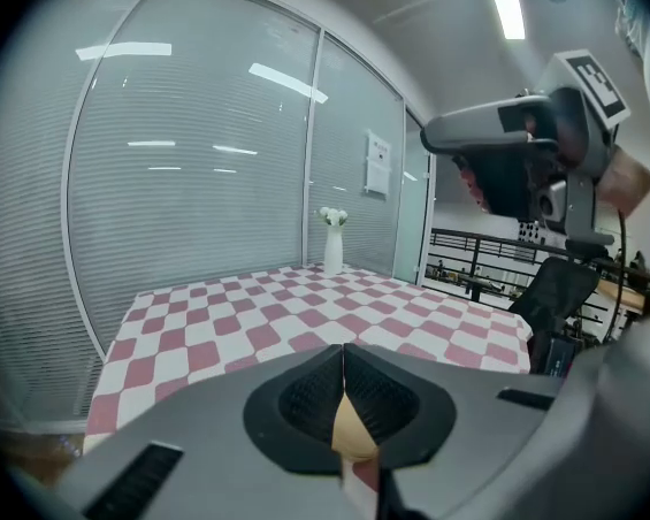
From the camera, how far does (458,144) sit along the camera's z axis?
0.287 feet

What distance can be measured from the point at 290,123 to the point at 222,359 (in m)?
1.00

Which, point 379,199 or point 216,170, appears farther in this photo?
point 379,199

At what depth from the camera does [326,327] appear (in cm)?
42.0

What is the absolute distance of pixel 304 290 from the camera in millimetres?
639

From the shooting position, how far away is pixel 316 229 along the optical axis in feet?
3.29

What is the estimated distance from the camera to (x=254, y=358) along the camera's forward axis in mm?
305

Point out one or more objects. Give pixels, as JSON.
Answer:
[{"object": "container", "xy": [353, 426]}]

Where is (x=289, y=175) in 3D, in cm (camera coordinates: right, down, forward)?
(-18.5, -42.8, 82.0)

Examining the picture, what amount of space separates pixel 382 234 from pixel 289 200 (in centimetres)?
92.5

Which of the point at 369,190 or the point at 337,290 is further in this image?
the point at 369,190

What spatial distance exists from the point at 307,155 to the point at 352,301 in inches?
30.69

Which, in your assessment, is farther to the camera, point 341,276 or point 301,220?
point 301,220

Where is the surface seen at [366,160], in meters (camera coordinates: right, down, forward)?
(0.298, -0.738, 1.145)

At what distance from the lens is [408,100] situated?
1.33 metres

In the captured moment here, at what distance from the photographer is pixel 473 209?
4.01 m

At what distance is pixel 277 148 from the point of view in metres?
0.75

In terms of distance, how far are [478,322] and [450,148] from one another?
53.3 centimetres
